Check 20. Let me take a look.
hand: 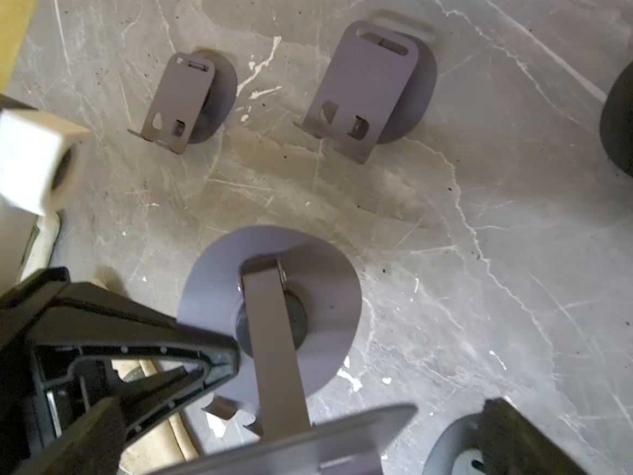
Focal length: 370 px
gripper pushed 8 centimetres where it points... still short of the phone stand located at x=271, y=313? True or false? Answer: false
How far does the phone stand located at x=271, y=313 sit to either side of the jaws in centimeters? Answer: left by 1.0 centimetres
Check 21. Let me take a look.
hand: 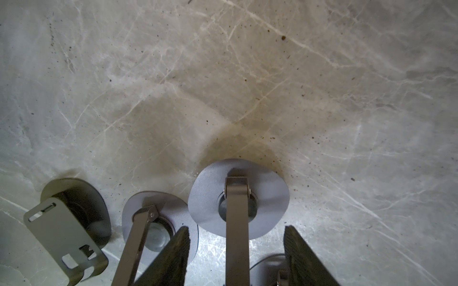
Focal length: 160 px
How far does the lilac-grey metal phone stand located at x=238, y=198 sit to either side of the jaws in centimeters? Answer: right by 0.2 centimetres
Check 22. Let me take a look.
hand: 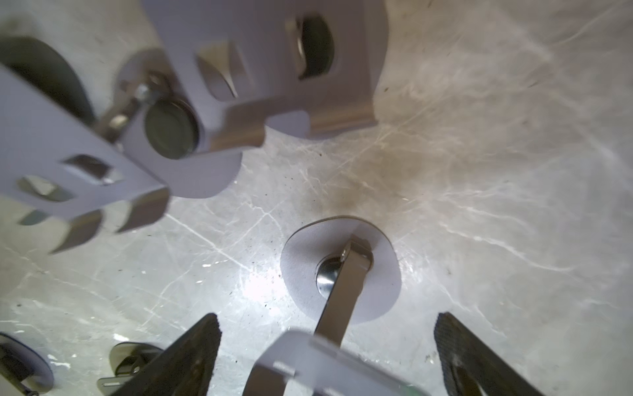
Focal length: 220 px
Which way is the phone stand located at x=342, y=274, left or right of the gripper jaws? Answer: right
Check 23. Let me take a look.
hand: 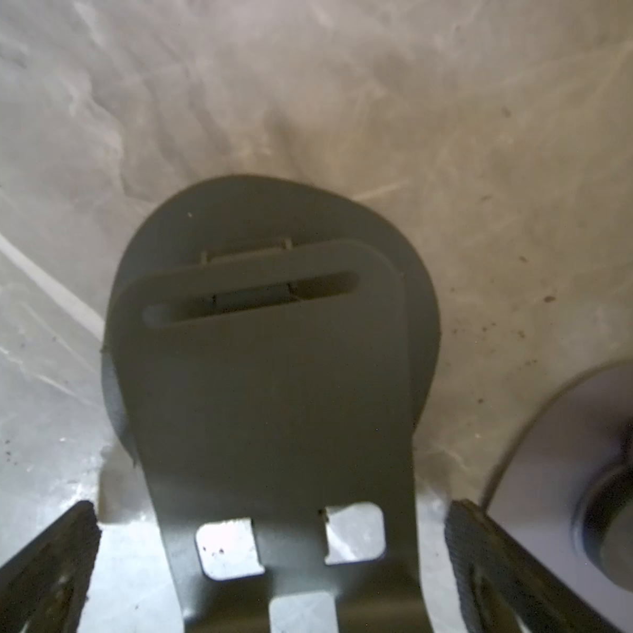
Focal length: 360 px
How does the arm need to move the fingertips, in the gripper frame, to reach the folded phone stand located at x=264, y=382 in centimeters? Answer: left by 0.1 centimetres, up by 4.4 centimetres, back by 0.3 centimetres
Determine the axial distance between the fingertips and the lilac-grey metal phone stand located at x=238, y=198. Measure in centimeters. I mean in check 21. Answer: 2.3 centimetres
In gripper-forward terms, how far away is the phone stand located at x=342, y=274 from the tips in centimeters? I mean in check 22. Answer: 3.4 centimetres
